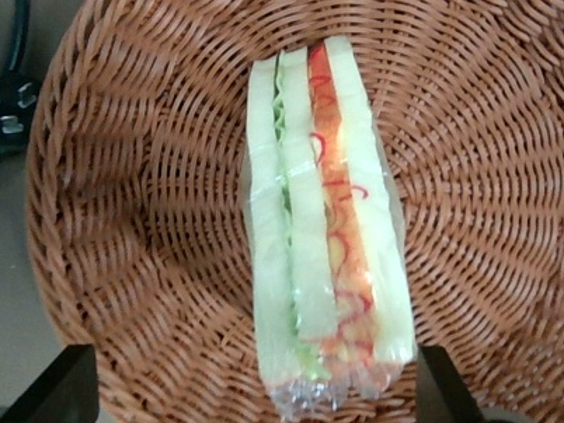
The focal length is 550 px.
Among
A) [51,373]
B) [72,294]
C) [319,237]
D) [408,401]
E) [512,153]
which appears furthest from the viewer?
[408,401]

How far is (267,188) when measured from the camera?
20.3 cm

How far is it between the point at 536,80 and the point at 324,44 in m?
0.109

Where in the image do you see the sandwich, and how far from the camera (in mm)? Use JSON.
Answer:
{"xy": [324, 234], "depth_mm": 186}

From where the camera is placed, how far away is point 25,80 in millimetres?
259

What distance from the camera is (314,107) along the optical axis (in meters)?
0.219

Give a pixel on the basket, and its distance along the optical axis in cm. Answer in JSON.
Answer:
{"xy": [550, 116], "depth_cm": 26.2}

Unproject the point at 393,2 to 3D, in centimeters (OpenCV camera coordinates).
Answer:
(5.4, -10.1, 25.5)

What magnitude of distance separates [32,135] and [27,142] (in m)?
0.036

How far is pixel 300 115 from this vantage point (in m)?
0.219

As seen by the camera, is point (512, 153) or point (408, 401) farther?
point (408, 401)

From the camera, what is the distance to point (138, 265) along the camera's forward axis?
0.893ft

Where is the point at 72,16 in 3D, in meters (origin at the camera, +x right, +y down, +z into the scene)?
(-0.106, -0.099, 0.273)

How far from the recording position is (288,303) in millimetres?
174

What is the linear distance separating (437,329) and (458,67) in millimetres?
133

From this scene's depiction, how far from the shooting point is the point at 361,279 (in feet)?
0.574

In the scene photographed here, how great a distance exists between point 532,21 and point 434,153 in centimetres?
7.6

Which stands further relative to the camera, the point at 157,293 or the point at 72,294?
the point at 157,293

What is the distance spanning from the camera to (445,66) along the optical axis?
25.8 cm
